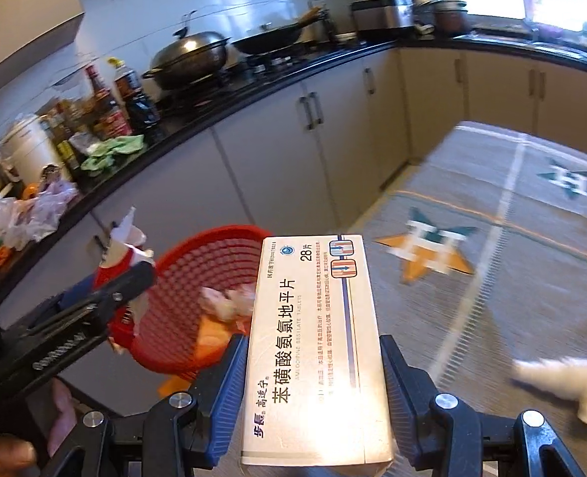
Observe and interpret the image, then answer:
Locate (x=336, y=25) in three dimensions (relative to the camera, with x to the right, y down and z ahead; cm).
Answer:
(25.4, -139.7, 163.0)

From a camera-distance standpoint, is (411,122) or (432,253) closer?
(432,253)

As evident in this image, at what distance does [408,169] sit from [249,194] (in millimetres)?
1142

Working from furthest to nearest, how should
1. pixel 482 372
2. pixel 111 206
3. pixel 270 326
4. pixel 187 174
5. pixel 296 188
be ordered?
pixel 296 188
pixel 187 174
pixel 111 206
pixel 482 372
pixel 270 326

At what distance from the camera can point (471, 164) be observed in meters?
0.369

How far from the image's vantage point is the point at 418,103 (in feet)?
4.738

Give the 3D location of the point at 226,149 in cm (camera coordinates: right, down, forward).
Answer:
(-19.5, -25.9, 85.1)

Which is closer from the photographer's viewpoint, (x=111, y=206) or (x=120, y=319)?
(x=120, y=319)

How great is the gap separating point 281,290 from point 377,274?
0.161 metres

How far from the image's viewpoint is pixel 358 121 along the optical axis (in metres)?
1.261

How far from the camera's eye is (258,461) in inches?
2.98

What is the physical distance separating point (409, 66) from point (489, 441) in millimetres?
1688

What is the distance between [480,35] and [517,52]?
1.506 feet

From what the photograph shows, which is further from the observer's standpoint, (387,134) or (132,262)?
(387,134)

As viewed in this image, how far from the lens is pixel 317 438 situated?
0.081 meters

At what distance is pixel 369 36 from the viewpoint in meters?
1.346

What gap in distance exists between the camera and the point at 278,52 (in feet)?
3.773

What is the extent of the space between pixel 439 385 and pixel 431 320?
0.057m

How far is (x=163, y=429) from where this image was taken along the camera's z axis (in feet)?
0.200

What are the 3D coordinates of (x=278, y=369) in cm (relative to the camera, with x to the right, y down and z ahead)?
(-0.6, 4.6, 10.2)

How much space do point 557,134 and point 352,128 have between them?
0.992 m

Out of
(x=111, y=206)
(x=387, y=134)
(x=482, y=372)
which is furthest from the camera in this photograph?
(x=387, y=134)

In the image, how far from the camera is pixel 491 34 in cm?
121.5
